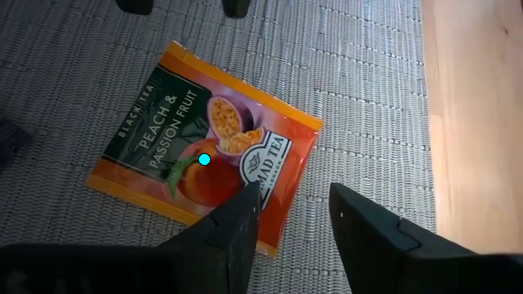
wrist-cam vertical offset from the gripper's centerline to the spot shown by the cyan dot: 12 mm up
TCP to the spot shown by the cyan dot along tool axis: 11 mm
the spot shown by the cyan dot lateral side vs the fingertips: left
